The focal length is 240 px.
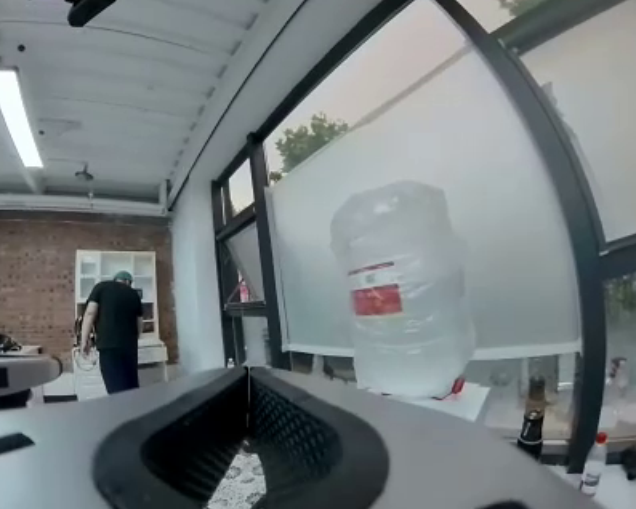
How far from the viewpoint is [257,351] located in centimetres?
217.8

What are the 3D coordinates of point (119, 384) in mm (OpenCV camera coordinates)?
(-1541, 1104, 1386)

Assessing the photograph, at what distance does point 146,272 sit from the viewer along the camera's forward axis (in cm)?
252.6

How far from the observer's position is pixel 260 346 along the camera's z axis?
2141mm

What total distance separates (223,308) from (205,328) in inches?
11.06

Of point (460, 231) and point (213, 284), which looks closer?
point (460, 231)

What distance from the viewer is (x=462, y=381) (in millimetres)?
464

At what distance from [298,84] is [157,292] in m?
2.935

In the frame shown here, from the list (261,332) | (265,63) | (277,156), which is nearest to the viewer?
(265,63)

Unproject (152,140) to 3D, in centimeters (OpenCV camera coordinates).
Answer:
(-162.3, -120.6, 194.2)

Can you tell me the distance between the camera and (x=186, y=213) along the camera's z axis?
2501 millimetres

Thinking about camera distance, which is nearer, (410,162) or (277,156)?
(410,162)

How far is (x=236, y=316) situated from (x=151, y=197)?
2.261 metres

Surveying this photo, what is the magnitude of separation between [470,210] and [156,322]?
3.228 meters

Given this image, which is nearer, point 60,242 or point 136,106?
point 136,106

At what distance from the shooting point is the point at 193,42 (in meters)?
1.173

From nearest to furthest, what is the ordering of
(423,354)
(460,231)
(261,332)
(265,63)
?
(423,354), (460,231), (265,63), (261,332)

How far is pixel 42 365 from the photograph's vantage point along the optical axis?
0.369 feet

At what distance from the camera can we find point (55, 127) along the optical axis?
3.943ft

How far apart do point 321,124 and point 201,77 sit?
104.9 centimetres

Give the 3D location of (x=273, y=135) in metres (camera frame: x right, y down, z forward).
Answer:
(-0.337, -0.997, 1.870)

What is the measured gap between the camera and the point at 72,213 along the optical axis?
6.878 feet

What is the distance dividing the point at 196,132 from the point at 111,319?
191.7cm
